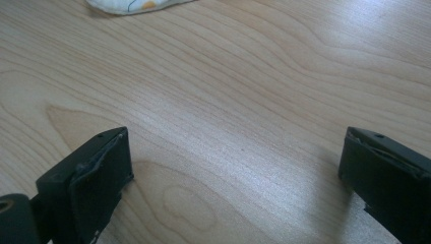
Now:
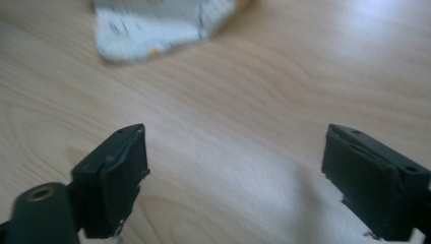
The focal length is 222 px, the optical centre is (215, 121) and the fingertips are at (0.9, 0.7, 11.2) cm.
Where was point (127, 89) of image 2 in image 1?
[117, 42]
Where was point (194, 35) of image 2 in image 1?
out of view
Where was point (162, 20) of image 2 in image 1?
out of view
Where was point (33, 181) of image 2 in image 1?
[5, 141]
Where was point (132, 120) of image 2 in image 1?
[121, 76]
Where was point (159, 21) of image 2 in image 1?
out of view
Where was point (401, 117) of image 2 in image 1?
[419, 88]
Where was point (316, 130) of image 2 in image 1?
[330, 98]
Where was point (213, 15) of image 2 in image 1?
out of view
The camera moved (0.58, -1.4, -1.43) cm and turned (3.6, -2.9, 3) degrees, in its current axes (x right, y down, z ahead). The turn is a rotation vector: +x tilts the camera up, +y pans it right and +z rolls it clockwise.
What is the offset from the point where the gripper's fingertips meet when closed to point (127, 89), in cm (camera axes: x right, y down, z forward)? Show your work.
In image 1: (117, 42)
Lens distortion: small
Without the rotation = (117, 42) rotated by (-3.6, 2.9, -3) degrees = (128, 64)
Parallax in y = 64 - 89 = -25 px
Pixels from centre = 64 - 121 = -57 px
Depth = (focal length × move down - pixels from centre × move ahead) / parallax = (222 × (-1.4) - (-57) × (-1.43)) / (-25) = (-310.8 - 81.51) / (-25) = -392.31 / (-25) = 15.7 cm
Right of the camera = (x - centre x) × depth / focal length = (127 - 215) × 15.7 / 222 = -6.2 cm
Down from the camera = (y - centre y) × depth / focal length = (89 - 121) × 15.7 / 222 = -2.3 cm
From the fingertips = (right, down, depth) - fingertips = (-6.2, -2.3, 15.7) - (0.9, 0.7, 11.2) = (-7.1, -3.0, 4.5) cm
Would the fingertips close on that exact spot? no
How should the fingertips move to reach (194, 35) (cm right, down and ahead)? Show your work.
In image 1: out of view, so can't triangulate
Estimated depth ≈ 17.2 cm
Right of the camera = (x - centre x) × depth / focal length = (194 - 215) × 17.2 / 222 = -1.6 cm
Down from the camera = (y - centre y) × depth / focal length = (35 - 121) × 17.2 / 222 = -6.7 cm
From the fingertips = (right, down, depth) - fingertips = (-1.6, -6.7, 17.2) - (0.9, 0.7, 11.2) = (-2.5, -7.4, 6.0) cm
Would the fingertips close on that exact spot? no
